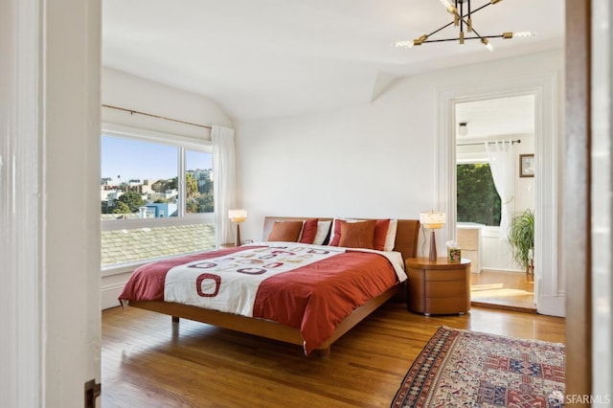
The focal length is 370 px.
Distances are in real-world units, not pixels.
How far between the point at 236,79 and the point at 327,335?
353 centimetres

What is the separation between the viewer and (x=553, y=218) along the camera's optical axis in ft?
12.7

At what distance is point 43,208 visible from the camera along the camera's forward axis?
671mm

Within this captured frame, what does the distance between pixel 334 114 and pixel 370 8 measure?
2.26 metres

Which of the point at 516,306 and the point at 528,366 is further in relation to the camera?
the point at 516,306

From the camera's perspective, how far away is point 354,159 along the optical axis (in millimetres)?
5059

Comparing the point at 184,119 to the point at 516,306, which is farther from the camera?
the point at 184,119

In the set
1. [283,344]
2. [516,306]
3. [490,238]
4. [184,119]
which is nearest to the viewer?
[283,344]

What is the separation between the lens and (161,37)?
354cm

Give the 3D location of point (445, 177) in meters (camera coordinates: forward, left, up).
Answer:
(4.41, -1.68, 0.32)

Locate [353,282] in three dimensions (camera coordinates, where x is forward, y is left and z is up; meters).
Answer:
(3.12, -0.40, -0.67)

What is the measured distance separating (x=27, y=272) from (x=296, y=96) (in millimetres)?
4772

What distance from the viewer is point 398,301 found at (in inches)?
176

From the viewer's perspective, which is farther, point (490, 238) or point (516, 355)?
point (490, 238)

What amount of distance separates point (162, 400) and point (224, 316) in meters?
0.80

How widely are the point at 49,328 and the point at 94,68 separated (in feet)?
1.66

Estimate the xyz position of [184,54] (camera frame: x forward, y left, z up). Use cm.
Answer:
(395, 132, 162)

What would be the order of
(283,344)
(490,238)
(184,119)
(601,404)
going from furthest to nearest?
1. (490,238)
2. (184,119)
3. (283,344)
4. (601,404)

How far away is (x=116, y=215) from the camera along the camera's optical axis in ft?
14.5

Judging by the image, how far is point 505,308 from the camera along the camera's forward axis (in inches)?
159

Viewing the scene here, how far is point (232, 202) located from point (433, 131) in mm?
3221

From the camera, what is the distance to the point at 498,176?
246 inches

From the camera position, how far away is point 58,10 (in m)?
0.66
